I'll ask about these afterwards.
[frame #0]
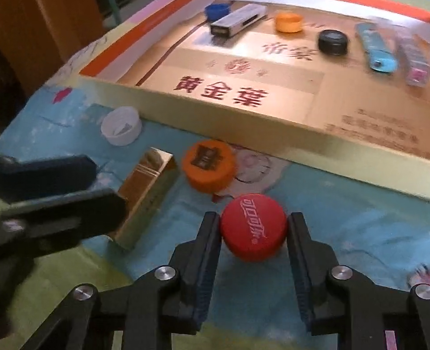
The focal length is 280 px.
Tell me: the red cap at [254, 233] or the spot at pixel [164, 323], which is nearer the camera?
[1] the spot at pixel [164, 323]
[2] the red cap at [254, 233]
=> [1] the spot at pixel [164, 323]
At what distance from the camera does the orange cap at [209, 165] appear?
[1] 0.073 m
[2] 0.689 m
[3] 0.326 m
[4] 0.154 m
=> [4] 0.154 m
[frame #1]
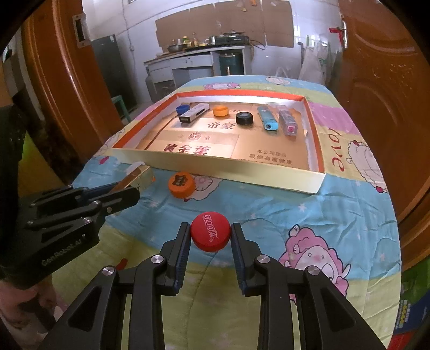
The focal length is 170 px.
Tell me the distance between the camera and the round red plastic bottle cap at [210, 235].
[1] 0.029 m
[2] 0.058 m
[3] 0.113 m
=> [3] 0.113 m
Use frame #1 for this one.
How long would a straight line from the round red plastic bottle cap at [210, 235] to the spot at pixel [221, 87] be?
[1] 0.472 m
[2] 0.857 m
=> [1] 0.472 m
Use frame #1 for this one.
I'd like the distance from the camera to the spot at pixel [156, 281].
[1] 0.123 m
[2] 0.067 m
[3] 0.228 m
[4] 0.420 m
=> [2] 0.067 m
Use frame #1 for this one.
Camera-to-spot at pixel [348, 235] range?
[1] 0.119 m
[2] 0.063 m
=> [1] 0.119 m
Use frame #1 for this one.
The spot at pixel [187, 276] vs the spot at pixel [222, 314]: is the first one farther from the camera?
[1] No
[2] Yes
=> [2] Yes
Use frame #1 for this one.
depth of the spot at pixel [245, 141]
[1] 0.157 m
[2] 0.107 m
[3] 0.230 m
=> [3] 0.230 m
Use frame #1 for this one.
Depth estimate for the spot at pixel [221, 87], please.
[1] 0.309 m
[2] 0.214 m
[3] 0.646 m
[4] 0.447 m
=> [4] 0.447 m
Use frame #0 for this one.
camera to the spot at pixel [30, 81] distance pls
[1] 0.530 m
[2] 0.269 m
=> [2] 0.269 m
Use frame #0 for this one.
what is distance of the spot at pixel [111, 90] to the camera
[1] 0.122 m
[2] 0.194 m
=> [2] 0.194 m
